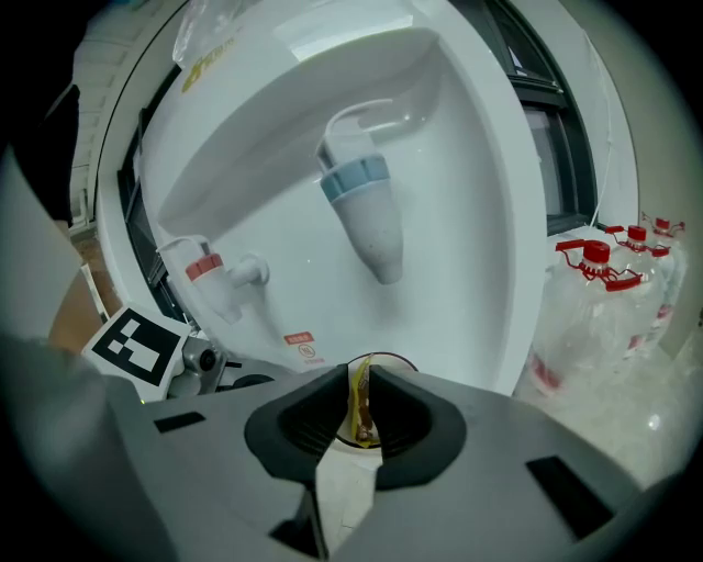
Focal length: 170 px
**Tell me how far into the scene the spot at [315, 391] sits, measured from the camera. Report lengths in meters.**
0.072 meters

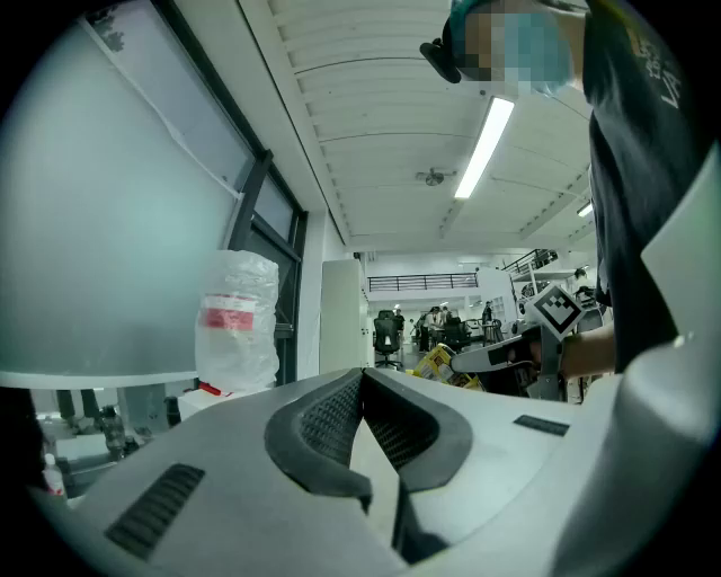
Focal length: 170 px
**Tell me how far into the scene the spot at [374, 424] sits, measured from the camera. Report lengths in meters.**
0.089 meters

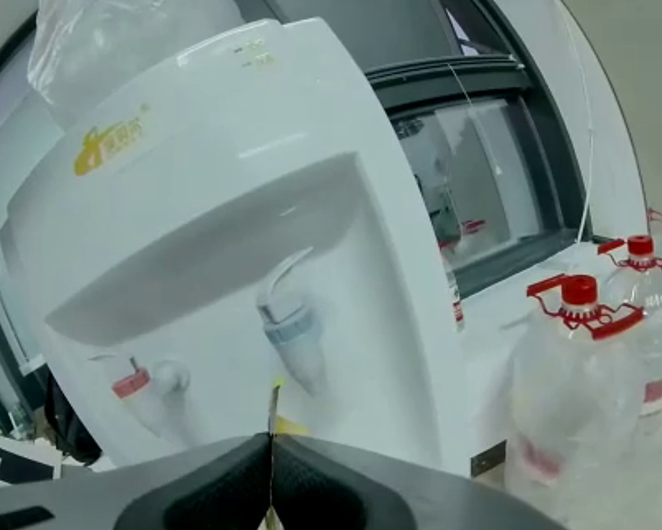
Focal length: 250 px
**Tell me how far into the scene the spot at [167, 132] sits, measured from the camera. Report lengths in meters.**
0.125 meters

